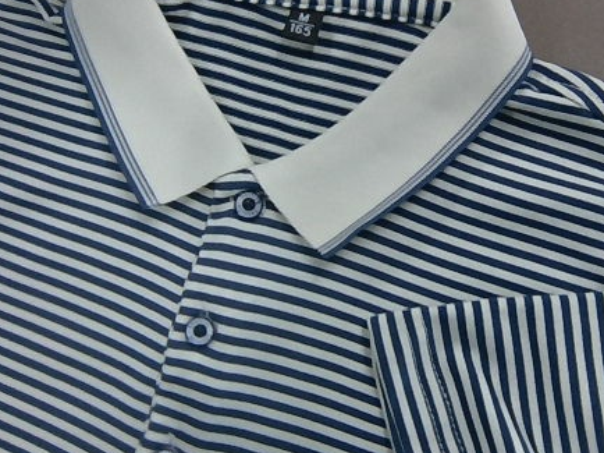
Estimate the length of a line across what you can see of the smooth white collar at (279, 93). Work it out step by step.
Physical span ≈ 16.4 cm
Opposite edges: (86, 75), (491, 114)
Apparent span = √((491 - 86)² + (114 - 75)²) = 407 px
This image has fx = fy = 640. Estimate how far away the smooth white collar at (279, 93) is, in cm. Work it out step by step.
Depth = focal length · physical span / apparent span = 640 · 16.4 / 407 = 25.8 cm
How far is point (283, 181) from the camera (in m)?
0.250
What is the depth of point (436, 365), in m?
0.236
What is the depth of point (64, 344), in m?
0.249
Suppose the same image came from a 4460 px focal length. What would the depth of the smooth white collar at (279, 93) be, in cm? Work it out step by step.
Depth = focal length · physical span / apparent span = 4460 · 16.4 / 407 = 179.7 cm
